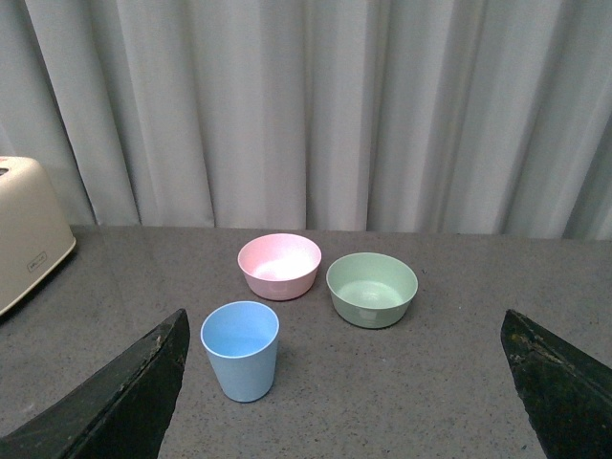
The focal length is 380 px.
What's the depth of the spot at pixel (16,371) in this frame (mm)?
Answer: 430 mm
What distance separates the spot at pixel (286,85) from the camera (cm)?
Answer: 57.2 cm
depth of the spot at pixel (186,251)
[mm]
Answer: 642 mm
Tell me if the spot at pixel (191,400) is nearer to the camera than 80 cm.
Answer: Yes
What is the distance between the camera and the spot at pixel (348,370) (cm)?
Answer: 42.8 cm
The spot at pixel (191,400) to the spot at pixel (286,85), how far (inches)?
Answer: 17.5 in
